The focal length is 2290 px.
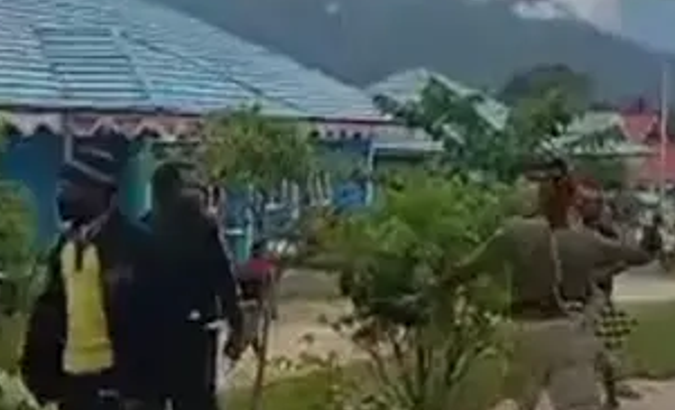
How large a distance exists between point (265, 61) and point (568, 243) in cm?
2100

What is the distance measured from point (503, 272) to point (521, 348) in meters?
0.81

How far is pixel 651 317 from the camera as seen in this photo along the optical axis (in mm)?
23173

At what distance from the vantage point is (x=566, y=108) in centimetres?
2074

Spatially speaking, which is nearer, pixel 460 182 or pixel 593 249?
pixel 593 249

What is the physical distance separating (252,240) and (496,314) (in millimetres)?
4842

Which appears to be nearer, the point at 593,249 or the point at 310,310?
the point at 593,249

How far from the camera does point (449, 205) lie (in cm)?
1318

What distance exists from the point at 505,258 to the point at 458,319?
3484mm

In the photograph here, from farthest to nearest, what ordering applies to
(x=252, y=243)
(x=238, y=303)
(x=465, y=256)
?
(x=252, y=243)
(x=465, y=256)
(x=238, y=303)

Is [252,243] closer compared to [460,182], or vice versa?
[460,182]

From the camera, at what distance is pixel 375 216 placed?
13.2m

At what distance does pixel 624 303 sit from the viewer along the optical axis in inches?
974

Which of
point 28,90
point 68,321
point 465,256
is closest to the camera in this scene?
point 68,321

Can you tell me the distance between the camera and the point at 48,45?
25.3m

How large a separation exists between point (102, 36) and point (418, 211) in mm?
14120

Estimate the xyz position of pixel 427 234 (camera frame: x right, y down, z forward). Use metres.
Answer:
(0.51, 0.17, 12.99)

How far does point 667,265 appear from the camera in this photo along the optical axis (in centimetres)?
3463

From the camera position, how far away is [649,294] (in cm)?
2766

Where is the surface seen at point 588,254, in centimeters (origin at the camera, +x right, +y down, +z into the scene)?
(106, 21, 966)

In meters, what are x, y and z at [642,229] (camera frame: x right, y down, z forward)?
(4.18, 0.34, 31.32)

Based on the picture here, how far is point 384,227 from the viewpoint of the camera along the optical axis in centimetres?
1299

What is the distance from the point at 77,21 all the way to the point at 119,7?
8.24ft
